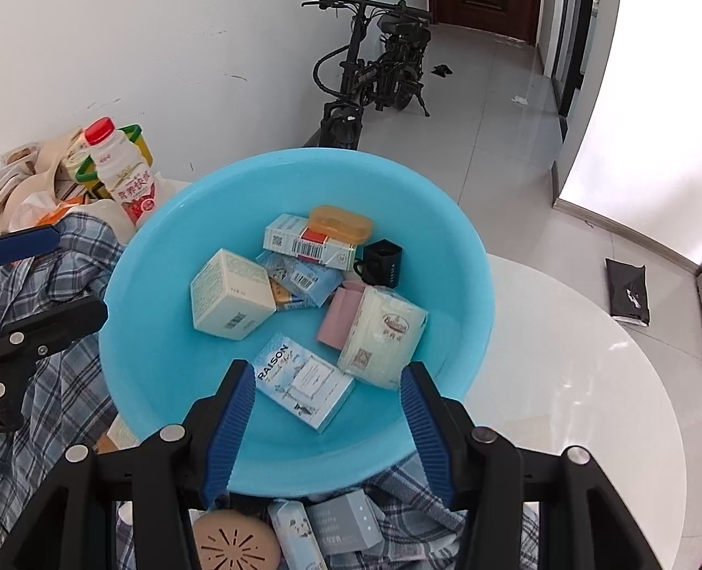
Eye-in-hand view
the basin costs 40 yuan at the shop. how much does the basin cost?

the basin costs 40 yuan.

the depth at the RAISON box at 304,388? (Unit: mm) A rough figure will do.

277 millimeters.

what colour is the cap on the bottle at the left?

red

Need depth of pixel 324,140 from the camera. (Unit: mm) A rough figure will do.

1253 millimeters.

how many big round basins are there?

there's just one big round basin.

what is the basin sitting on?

a white table, partly covered with plaid cloth

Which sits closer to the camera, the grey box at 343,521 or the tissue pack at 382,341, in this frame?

The grey box.

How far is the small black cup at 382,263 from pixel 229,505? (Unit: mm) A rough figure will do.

258 millimeters.

